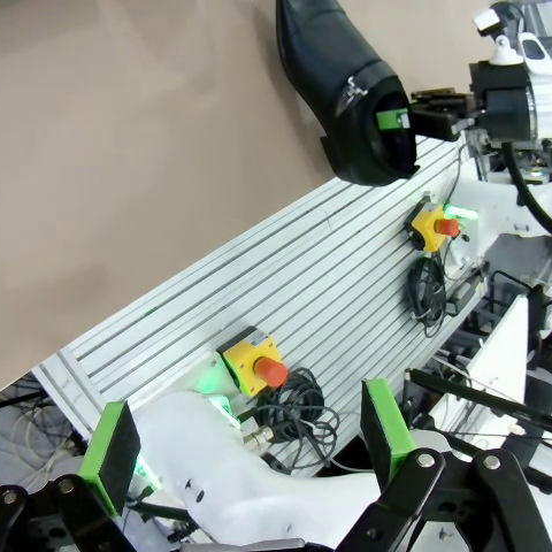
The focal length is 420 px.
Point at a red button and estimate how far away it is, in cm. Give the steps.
Location: (271, 370)
Edges: (257, 359), (284, 381)
Apparent size = sqrt((284 - 257)^2 + (381 - 359)^2) = 35 px
True size ≈ 5.1 cm
Depth = focal length * true size / apparent size = 420 * 5.1 / 35 = 61.2 cm
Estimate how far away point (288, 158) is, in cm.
48.2
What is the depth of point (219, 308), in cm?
63.9
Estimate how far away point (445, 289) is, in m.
0.923
